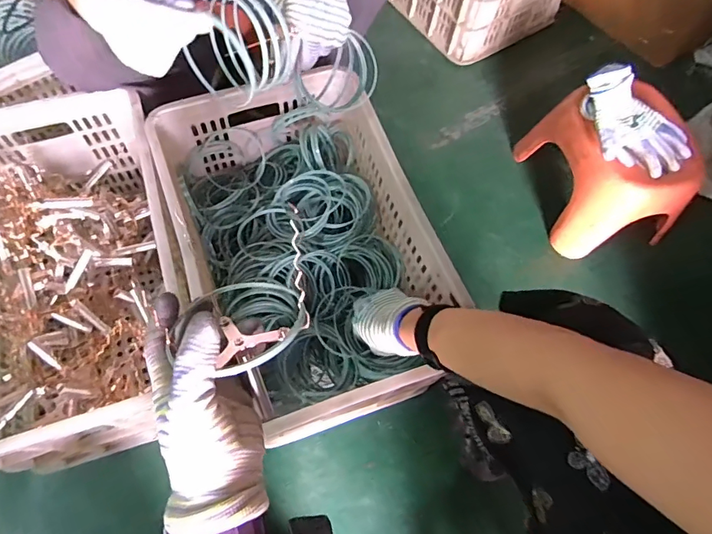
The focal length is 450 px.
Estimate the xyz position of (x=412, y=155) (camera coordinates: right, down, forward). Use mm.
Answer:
(126, -252, 1040)

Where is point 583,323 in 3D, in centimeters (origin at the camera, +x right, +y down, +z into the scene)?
(21.2, 5.4, 44.5)

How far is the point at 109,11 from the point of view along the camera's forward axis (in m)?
0.450

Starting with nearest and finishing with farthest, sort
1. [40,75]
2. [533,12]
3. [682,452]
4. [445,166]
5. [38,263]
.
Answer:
[682,452]
[38,263]
[40,75]
[445,166]
[533,12]

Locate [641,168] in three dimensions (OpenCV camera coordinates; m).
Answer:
(0.480, -0.167, 0.808)

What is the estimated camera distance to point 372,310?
0.604m

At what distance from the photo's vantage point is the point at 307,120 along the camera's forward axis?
0.853m

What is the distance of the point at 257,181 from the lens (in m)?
0.843

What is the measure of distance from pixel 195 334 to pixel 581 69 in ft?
3.763

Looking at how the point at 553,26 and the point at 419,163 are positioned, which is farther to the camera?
the point at 553,26

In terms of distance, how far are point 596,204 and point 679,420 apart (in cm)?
67.8

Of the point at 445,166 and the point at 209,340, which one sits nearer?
the point at 209,340

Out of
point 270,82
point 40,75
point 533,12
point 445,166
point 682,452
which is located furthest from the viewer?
point 533,12

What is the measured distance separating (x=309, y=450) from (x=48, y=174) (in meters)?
0.678

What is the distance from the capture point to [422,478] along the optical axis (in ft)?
2.521

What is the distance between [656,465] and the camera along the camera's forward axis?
0.907 feet

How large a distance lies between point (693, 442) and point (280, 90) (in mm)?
736

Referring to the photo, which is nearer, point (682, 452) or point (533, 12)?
point (682, 452)

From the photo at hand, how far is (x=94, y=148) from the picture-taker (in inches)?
31.74

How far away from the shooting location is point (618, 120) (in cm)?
81.2

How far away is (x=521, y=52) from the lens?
1.238 metres

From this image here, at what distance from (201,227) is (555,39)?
1.009 metres

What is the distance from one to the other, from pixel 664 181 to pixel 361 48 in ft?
1.878
